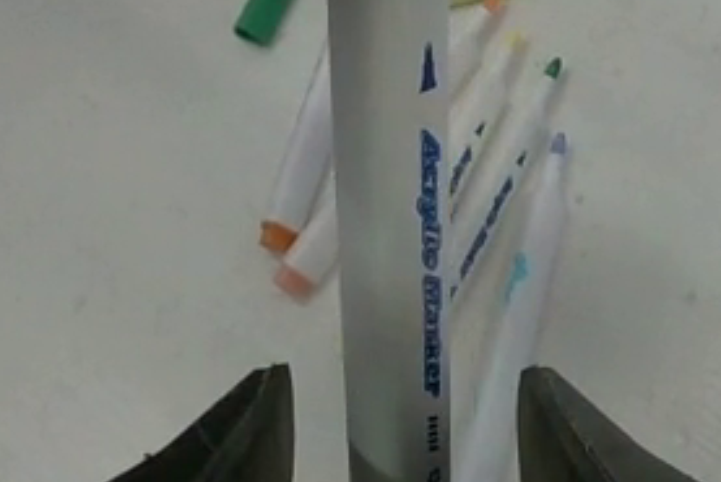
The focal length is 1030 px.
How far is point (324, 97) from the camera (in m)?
0.321
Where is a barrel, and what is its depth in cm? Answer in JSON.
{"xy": [391, 267], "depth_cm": 11.7}
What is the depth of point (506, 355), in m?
0.290
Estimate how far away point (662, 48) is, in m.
0.306
